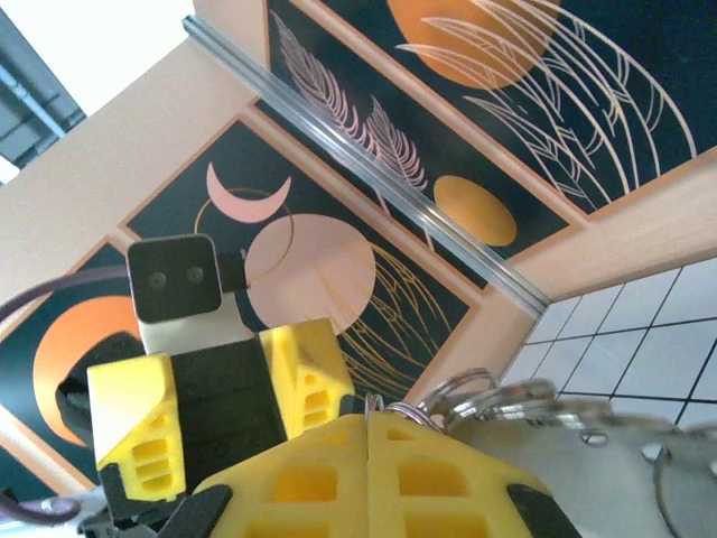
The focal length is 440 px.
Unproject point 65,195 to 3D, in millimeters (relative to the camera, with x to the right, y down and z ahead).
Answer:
(-542, -145, 812)

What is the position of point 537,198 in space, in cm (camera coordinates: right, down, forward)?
(27.6, -11.5, 68.0)

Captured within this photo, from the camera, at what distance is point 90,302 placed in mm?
782

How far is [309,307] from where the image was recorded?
0.841 m

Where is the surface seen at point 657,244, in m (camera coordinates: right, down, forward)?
(0.402, -0.039, 0.589)

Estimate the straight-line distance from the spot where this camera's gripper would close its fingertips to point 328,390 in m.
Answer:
0.071

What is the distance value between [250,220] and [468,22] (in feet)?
1.708

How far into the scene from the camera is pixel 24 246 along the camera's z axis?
0.783 m

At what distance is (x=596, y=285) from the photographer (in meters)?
0.734

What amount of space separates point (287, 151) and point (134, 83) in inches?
13.04

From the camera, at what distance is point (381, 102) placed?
2.427ft

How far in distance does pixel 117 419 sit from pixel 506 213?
71.8cm

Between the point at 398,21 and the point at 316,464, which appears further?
the point at 398,21

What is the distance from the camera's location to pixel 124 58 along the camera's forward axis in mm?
1376

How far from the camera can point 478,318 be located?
882 mm

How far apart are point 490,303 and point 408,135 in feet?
1.220

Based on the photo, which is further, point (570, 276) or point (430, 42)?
point (570, 276)

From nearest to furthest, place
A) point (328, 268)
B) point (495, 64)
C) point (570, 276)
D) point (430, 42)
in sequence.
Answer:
1. point (495, 64)
2. point (430, 42)
3. point (570, 276)
4. point (328, 268)

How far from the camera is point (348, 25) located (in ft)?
2.123

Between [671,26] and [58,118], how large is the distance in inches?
125.71

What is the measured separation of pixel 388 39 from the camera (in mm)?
620

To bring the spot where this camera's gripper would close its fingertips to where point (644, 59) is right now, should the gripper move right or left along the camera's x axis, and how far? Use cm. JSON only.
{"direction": "right", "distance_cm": 27.5}

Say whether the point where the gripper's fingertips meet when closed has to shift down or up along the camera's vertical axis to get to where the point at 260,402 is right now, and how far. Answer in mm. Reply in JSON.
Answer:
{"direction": "down", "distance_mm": 28}

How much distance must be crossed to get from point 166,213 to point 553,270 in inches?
28.64

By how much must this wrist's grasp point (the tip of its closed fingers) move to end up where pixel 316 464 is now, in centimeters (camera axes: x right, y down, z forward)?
(-0.9, -0.4, -2.3)

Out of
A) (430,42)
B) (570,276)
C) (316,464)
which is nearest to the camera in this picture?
(316,464)

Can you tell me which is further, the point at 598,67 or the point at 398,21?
the point at 398,21
